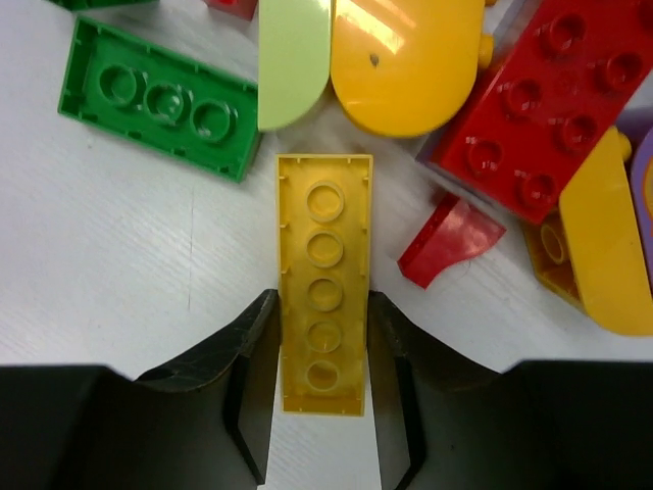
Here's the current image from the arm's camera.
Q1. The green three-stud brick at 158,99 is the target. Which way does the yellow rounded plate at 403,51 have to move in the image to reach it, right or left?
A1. Left

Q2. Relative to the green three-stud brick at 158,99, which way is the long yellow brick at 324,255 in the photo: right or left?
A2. Right

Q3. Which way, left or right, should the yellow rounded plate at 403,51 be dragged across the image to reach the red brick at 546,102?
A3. Right

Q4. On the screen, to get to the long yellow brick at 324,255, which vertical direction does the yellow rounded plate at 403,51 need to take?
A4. Down

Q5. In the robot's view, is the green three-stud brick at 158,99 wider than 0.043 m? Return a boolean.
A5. False

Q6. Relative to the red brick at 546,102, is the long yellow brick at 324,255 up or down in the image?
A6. Down

